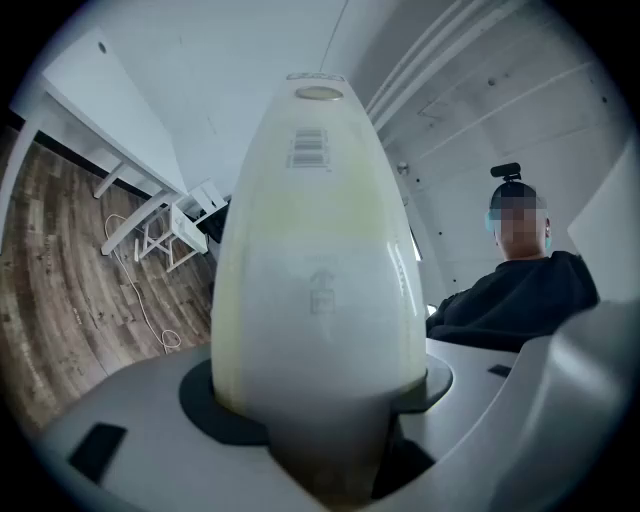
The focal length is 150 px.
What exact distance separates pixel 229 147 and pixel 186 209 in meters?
1.275

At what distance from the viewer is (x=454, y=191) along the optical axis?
1.788 m

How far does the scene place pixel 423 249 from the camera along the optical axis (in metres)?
2.588

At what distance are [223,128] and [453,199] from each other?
3.187 meters

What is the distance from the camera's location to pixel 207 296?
1647mm

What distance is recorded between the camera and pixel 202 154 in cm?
117.6

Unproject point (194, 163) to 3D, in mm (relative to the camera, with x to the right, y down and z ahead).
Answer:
(-1366, -1015, 1208)

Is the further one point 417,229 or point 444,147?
point 417,229

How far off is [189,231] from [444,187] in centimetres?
336.0

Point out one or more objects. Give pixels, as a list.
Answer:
- panel (320, 260)

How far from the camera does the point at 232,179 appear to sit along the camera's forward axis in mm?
1893

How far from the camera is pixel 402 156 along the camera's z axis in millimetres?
2201

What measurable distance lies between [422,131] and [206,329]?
3930 mm

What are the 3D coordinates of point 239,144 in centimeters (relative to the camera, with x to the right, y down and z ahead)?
(-91.3, -127.6, 136.7)

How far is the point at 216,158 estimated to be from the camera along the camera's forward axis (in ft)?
4.440

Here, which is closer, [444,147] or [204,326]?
[204,326]

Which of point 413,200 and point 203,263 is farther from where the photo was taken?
point 413,200

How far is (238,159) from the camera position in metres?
1.586
